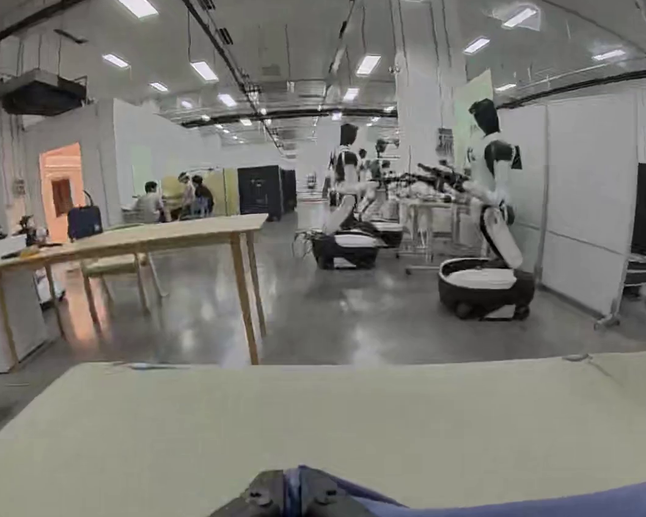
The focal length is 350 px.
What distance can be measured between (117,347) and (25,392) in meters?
0.71

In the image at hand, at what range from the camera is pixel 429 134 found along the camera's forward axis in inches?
213.09

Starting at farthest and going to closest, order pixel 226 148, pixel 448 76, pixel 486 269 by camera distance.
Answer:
1. pixel 226 148
2. pixel 448 76
3. pixel 486 269

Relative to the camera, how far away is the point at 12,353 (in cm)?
156.7

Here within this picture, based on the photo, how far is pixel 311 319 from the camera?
2458 millimetres

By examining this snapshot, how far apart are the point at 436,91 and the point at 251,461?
607.2 centimetres

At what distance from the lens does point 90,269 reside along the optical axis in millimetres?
2426

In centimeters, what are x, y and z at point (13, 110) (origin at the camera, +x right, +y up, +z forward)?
(-541.4, 305.7, 431.0)

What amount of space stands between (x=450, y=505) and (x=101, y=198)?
723.8cm

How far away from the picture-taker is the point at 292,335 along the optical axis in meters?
2.22

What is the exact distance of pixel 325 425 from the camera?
643 mm

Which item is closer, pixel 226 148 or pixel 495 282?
pixel 495 282

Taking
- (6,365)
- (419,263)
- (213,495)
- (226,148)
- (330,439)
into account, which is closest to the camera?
(213,495)

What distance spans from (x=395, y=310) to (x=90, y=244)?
6.908 feet

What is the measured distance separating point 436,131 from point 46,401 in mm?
5944

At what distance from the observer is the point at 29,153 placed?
543.5 cm

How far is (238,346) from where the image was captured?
6.749 feet

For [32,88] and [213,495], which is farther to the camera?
[32,88]

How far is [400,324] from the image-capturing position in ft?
7.64

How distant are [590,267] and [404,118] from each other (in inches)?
161.22

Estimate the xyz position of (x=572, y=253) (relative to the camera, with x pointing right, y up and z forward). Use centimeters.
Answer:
(221.2, 13.9, 261.7)

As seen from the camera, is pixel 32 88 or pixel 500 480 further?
pixel 32 88

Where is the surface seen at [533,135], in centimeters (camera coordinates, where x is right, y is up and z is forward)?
(209.2, 129.5, 299.1)
